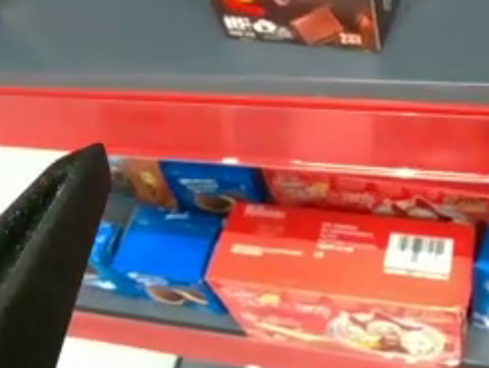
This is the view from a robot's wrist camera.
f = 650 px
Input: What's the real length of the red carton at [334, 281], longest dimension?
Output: It measures roughly 238 millimetres.
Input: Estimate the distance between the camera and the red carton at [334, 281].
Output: Roughly 582 millimetres from the viewpoint.
